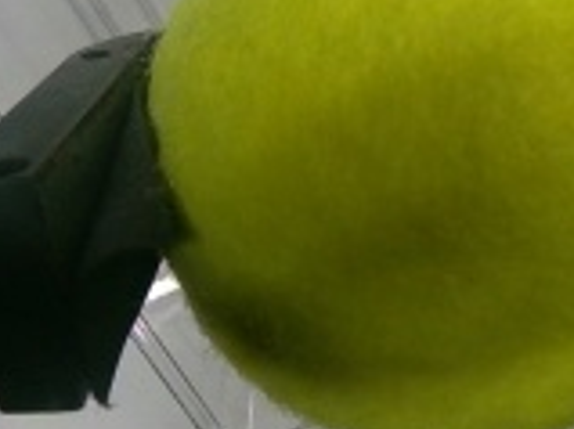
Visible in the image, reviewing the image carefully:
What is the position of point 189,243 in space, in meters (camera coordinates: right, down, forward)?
(-0.010, 0.003, 0.087)

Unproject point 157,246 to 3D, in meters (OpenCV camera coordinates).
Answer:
(-0.014, 0.003, 0.089)

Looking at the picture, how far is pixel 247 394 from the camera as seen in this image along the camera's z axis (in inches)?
9.46

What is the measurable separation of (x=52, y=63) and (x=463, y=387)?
15.6 centimetres

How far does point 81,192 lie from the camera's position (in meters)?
0.082

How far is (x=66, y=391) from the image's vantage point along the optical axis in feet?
0.272

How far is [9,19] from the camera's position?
0.199 m

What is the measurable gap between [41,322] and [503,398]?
0.045 metres

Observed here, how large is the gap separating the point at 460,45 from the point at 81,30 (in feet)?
0.520

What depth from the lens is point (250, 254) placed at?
0.081 meters

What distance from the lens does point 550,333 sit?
0.074m

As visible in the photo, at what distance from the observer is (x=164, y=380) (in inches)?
9.34

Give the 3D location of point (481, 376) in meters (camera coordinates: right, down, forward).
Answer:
(0.019, 0.016, 0.076)

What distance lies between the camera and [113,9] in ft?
0.649

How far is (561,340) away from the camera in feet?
0.244
